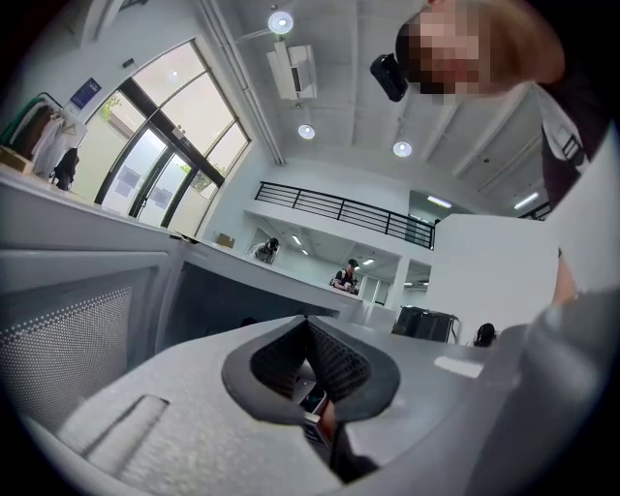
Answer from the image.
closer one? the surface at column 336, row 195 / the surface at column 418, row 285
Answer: surface at column 336, row 195
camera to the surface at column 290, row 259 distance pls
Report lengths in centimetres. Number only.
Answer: 635
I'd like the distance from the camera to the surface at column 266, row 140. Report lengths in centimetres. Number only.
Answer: 418
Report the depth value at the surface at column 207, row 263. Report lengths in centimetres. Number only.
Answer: 18
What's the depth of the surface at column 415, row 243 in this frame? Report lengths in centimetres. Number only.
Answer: 375
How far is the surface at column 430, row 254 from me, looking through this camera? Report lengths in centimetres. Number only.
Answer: 358
